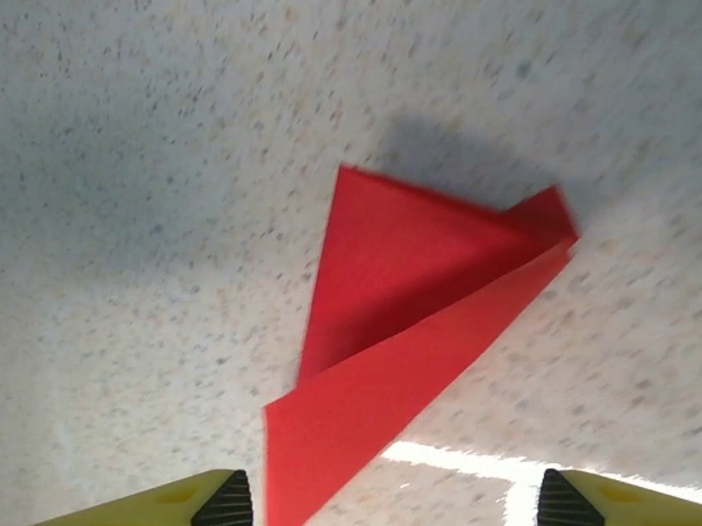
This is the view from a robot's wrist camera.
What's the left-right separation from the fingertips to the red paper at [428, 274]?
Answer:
Centering the tool tip on the red paper at [428, 274] calls for a sideways translation of 12 mm right.
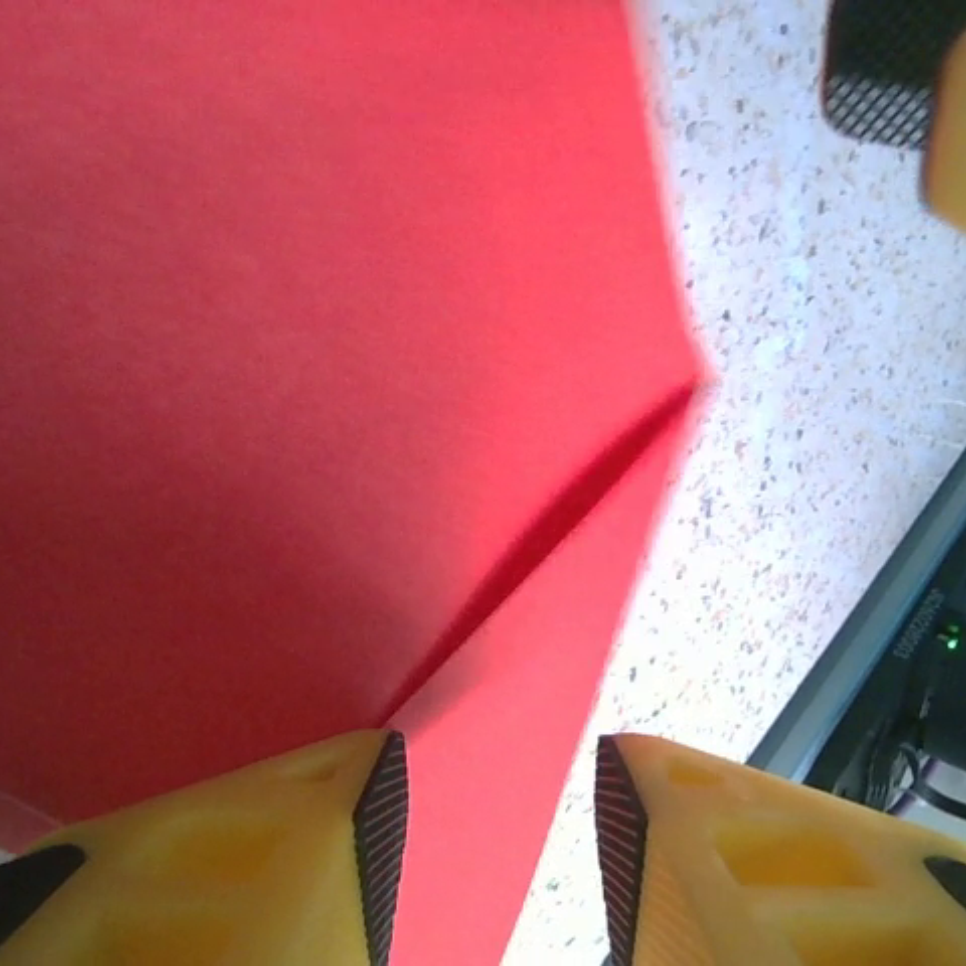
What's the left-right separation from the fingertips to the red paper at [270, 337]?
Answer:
Centering the tool tip on the red paper at [270, 337] calls for a sideways translation of 27 mm left.
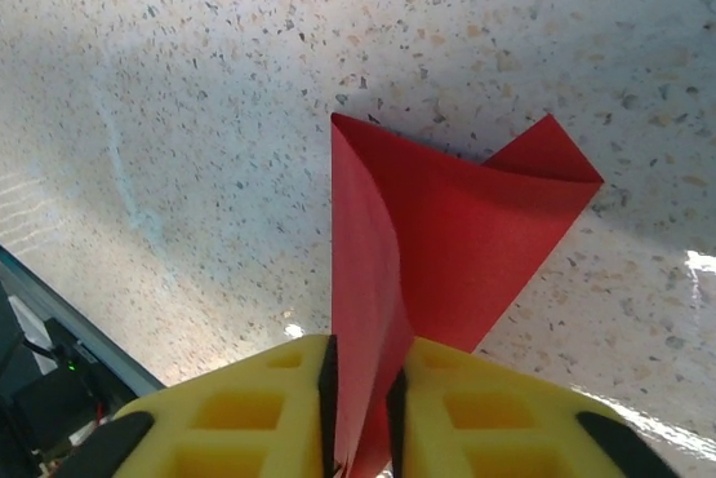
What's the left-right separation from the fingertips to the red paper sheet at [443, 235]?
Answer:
Centering the tool tip on the red paper sheet at [443, 235] calls for a sideways translation of 21 mm right.
